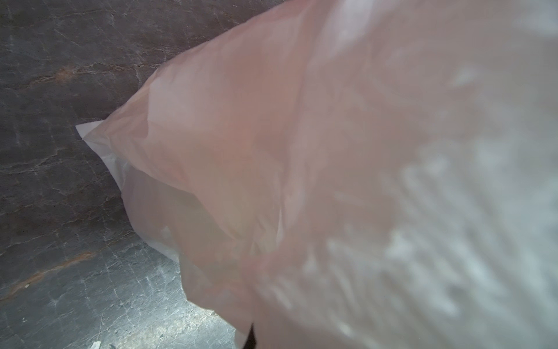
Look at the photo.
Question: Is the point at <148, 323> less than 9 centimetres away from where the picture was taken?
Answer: no

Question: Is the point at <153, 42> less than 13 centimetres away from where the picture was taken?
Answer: no

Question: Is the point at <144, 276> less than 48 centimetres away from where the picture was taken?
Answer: yes

